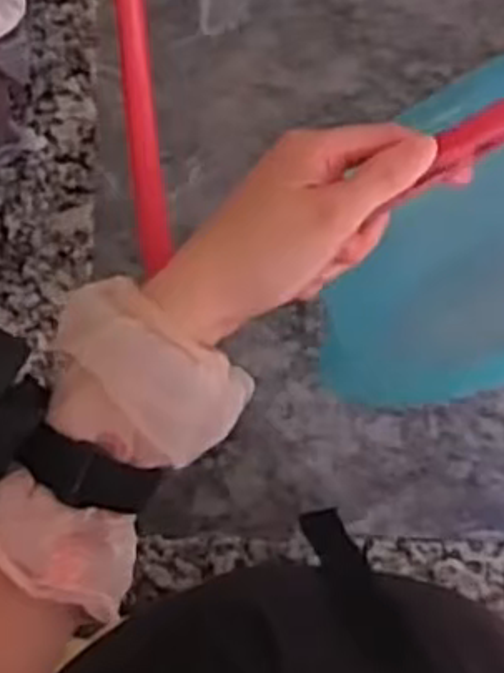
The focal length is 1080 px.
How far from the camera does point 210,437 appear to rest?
0.47m

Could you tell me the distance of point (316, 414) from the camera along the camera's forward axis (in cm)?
88.4

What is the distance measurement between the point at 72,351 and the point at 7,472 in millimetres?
58

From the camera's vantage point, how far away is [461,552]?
0.73m

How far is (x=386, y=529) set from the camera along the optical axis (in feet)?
2.93

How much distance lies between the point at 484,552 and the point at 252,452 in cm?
22.1

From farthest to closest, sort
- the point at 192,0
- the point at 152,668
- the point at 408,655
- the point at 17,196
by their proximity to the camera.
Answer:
the point at 192,0 → the point at 17,196 → the point at 152,668 → the point at 408,655

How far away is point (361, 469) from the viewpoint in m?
0.89

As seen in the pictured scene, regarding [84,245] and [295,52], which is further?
[295,52]

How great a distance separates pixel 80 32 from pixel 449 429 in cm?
43.3

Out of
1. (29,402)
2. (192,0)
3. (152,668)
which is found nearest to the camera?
(29,402)

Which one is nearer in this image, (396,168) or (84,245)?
(396,168)

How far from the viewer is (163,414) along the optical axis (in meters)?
0.45

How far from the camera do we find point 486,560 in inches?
28.85

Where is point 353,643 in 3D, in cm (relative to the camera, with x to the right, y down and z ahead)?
(4.8, 14.7, 52.3)

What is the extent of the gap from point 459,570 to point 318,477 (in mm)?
181

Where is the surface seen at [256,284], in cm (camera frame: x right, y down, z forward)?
(0.2, -2.2, 46.4)

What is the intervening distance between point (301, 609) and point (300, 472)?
342mm

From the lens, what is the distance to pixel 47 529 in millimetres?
444

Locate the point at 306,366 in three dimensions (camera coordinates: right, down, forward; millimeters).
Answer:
(45, 24, 887)

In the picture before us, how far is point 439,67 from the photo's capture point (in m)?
0.91

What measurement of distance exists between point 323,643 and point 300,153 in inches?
9.14

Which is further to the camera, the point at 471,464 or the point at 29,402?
the point at 471,464
